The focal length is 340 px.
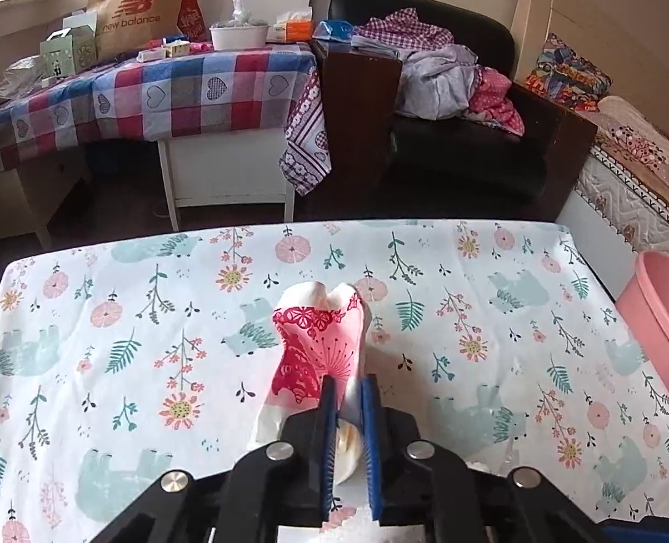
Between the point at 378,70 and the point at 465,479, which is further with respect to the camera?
the point at 378,70

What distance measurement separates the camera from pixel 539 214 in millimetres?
1075

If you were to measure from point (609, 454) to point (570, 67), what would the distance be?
1.692 m

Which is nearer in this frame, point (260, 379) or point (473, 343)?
point (260, 379)

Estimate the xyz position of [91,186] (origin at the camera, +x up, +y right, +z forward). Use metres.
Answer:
(0.391, -1.050, 1.179)

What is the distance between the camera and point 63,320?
17.6cm

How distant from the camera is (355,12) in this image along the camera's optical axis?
1.003m

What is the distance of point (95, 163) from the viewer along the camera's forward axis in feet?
3.895

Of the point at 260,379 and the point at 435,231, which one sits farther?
the point at 435,231

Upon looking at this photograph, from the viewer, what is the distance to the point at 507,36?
112.2 cm

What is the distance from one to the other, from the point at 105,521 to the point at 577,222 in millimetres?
1408

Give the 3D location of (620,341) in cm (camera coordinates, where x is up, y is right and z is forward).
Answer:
(-5.4, 24.4, 21.2)

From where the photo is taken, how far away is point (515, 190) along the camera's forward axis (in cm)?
96.4

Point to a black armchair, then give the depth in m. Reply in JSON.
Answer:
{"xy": [464, 146], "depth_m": 0.890}

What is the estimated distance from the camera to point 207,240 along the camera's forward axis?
22.8cm

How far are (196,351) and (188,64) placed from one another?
774 millimetres

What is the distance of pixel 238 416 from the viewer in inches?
6.10

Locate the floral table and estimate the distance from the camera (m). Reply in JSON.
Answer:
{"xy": [131, 340], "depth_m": 0.176}

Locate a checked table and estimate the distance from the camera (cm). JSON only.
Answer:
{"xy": [148, 90], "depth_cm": 66.3}

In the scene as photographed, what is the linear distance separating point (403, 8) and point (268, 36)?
523mm
